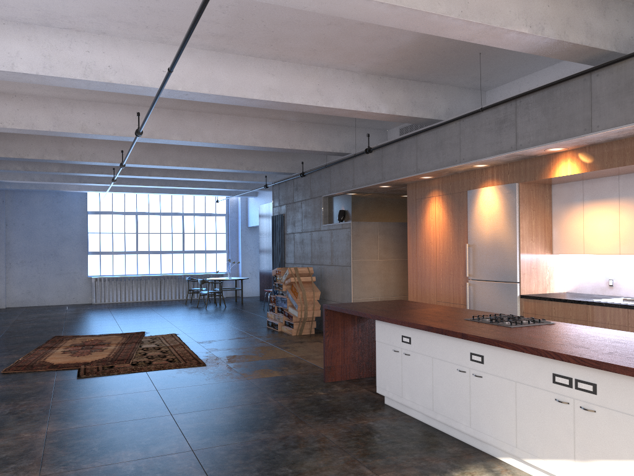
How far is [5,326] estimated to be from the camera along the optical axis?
40.3 ft

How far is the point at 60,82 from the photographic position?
5.89 meters

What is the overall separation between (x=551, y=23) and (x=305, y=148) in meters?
5.78

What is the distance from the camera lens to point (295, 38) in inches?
239

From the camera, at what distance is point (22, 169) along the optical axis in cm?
1212

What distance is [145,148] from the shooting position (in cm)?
1151

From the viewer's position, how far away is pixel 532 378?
3.84 m

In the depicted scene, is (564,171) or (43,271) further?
(43,271)

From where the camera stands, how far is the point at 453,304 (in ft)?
26.4

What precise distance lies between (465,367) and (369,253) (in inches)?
223

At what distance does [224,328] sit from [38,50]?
23.0ft

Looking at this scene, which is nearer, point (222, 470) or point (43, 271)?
point (222, 470)

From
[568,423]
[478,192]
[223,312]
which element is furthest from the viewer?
[223,312]

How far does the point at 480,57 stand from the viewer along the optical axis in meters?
6.57

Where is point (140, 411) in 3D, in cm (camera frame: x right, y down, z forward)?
(-204, 165, 561)

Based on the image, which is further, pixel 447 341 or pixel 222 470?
pixel 447 341

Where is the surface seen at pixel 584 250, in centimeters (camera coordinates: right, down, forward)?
(294, 1, 662)

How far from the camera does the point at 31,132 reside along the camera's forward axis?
8.35m

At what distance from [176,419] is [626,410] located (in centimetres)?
396

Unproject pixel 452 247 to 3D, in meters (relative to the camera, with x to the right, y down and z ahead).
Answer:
(1.65, -0.04, 8.04)

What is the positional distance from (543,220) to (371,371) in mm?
2919

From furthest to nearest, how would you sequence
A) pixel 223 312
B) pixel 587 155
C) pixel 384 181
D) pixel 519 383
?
pixel 223 312
pixel 384 181
pixel 587 155
pixel 519 383

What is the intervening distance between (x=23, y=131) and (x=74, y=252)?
402 inches
